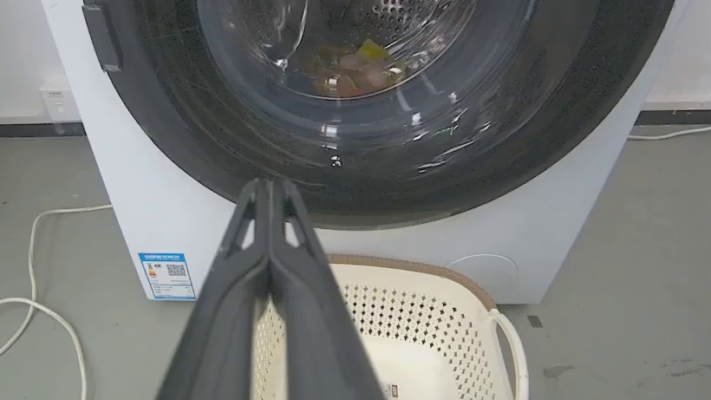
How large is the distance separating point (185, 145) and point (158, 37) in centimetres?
11.4

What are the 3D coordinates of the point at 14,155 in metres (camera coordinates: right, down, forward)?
(-0.893, -0.110, 0.965)

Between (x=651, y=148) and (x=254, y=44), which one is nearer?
(x=254, y=44)

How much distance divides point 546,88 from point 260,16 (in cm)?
27.9

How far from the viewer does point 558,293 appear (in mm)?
766

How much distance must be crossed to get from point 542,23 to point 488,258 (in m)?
0.333

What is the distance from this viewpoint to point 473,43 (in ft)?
1.434

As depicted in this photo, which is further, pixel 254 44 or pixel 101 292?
pixel 101 292

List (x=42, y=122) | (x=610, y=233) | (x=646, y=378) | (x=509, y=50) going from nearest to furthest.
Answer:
(x=509, y=50) → (x=646, y=378) → (x=610, y=233) → (x=42, y=122)

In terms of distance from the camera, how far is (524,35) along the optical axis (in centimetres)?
39.7

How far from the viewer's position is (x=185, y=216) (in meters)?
0.531

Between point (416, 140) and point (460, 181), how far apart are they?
6.2 cm

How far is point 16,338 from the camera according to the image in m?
0.604

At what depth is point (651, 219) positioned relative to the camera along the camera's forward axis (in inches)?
35.87

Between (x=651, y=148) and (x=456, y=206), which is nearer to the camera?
(x=456, y=206)

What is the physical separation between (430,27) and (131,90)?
30.6 cm

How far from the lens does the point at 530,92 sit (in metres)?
0.417

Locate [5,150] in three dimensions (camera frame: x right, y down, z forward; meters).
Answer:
(-0.936, -0.127, 0.981)

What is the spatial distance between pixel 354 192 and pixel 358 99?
105 millimetres

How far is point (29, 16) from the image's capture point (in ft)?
2.716

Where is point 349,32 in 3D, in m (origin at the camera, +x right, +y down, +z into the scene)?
(-0.005, -0.172, 0.431)

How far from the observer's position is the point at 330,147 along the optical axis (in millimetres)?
474

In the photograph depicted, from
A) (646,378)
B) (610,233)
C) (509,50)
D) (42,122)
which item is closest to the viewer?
(509,50)
